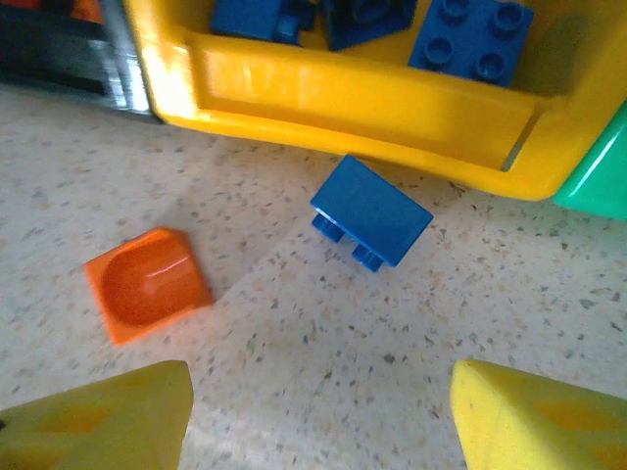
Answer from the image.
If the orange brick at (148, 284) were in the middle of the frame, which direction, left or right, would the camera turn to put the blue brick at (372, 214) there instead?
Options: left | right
right
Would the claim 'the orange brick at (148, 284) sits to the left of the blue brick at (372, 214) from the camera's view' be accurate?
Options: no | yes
yes
